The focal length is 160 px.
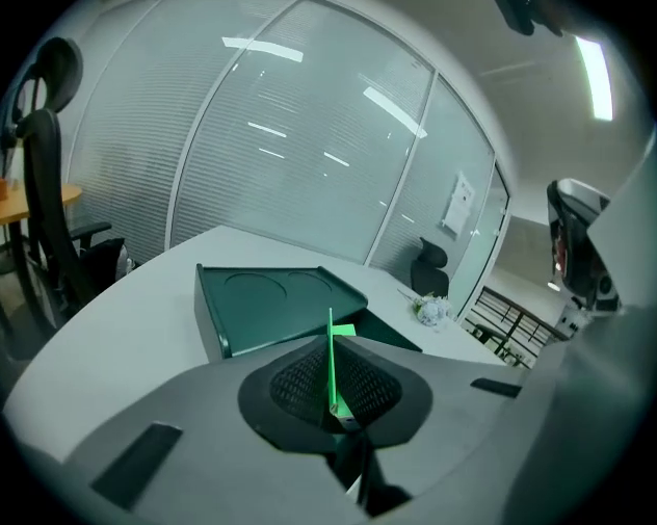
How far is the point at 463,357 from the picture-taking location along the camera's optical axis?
13.12 inches

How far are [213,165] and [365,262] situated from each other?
40.82 inches

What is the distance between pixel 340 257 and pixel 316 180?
1.538ft

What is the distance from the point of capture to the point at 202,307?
6.04 inches

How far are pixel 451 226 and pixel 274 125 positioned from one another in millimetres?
1545

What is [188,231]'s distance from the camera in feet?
2.207

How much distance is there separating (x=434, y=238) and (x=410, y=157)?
692mm

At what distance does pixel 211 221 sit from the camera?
2.288ft

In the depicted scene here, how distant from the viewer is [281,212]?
0.786 metres

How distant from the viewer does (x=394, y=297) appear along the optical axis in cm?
61.9

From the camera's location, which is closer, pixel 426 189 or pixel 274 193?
pixel 274 193

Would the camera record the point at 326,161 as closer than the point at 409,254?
Yes

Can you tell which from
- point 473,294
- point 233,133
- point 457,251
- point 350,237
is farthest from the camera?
point 473,294

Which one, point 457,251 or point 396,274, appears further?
point 457,251

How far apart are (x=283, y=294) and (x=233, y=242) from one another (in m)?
0.452

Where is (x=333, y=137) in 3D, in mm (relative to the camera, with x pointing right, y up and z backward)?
(24, 665, -703)

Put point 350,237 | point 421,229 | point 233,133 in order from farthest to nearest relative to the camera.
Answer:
1. point 421,229
2. point 350,237
3. point 233,133

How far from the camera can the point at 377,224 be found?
96.5 centimetres

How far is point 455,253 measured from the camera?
1.359m

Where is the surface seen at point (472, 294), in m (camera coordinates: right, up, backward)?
(2.274, -0.518, -1.937)

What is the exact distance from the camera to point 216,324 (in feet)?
0.404

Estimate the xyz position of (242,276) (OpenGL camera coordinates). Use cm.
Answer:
(-13.6, -2.2, -23.2)

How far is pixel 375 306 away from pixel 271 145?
85.7cm
